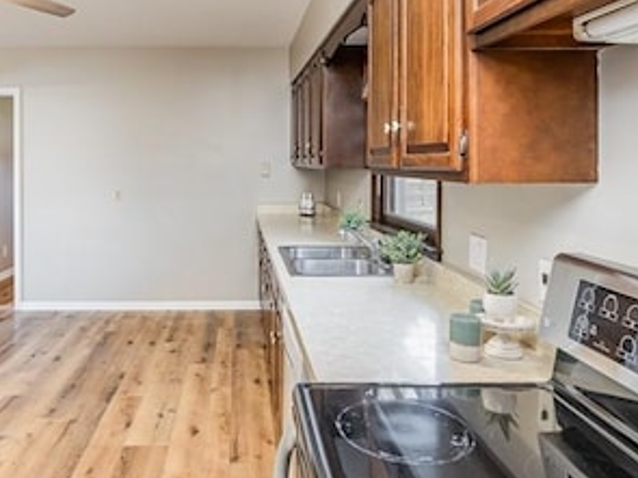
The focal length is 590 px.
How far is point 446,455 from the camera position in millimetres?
1066

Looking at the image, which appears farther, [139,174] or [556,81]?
[139,174]

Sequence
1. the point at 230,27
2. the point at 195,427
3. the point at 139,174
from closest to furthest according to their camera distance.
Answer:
the point at 195,427, the point at 230,27, the point at 139,174

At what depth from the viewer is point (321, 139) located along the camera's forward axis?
357cm

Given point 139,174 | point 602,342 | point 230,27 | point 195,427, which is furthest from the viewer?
point 139,174

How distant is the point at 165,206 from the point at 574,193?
4381 millimetres

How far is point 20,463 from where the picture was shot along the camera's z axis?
106 inches

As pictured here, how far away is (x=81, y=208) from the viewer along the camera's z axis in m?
5.26

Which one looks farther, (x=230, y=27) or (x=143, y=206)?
(x=143, y=206)

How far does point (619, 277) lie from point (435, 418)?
0.42m

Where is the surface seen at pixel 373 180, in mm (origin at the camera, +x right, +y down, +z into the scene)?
(304, -368, 3593)

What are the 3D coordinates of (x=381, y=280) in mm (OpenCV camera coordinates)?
(231, 148, 2420)

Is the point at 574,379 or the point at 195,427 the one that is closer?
the point at 574,379

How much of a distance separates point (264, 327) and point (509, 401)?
10.2ft

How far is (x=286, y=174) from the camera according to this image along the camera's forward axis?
5.39 m

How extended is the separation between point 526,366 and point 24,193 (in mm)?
4927

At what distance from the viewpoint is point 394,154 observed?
5.69 ft

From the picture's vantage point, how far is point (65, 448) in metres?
2.86

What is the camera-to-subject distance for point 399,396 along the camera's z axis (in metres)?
1.29

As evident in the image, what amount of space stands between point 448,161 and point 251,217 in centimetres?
421

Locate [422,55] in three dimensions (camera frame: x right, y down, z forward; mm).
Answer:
(253, -465, 1472)

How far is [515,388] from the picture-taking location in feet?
4.48

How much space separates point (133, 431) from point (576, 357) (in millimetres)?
2450
